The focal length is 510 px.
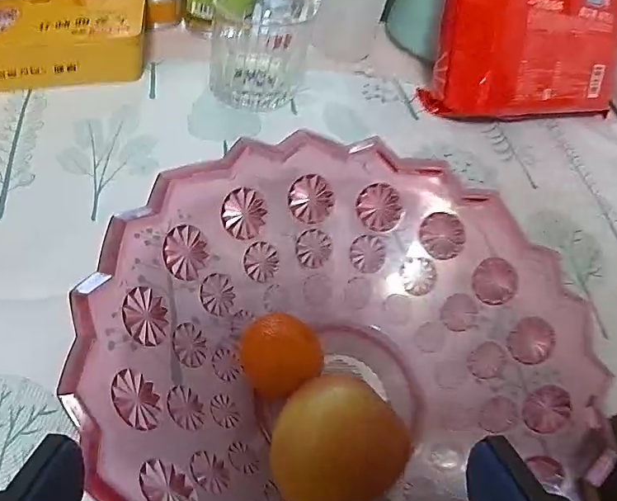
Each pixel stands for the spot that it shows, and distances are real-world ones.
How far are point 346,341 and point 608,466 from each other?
0.550 ft

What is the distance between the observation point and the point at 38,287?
27.8 cm

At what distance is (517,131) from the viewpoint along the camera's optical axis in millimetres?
494

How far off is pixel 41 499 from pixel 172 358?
0.162 meters

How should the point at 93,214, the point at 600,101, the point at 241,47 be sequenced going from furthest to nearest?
the point at 600,101 > the point at 241,47 > the point at 93,214

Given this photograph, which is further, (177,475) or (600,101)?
(600,101)

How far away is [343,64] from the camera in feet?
1.613

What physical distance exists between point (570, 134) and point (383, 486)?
48.5 cm

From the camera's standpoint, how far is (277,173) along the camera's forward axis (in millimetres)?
295

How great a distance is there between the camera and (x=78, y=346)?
0.647 ft

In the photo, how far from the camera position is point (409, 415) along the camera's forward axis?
0.279 meters

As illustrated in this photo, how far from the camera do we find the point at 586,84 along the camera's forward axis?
0.499 meters

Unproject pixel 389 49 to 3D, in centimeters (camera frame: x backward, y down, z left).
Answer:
(-53.5, -22.5, -9.3)

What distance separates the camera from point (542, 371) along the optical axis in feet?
0.873

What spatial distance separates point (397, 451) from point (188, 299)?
0.131 metres

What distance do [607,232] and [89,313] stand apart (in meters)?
0.453

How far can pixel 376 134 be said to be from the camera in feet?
1.411

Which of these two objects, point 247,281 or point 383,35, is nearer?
point 247,281

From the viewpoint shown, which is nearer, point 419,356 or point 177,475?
point 177,475

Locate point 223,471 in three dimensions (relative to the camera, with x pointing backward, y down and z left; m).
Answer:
(-0.222, 0.104, 0.039)

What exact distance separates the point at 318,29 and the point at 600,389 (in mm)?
411

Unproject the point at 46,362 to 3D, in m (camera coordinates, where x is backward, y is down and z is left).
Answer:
(-0.252, 0.060, 0.146)

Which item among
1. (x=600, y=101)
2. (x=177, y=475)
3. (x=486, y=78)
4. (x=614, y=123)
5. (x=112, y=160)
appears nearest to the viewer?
(x=177, y=475)
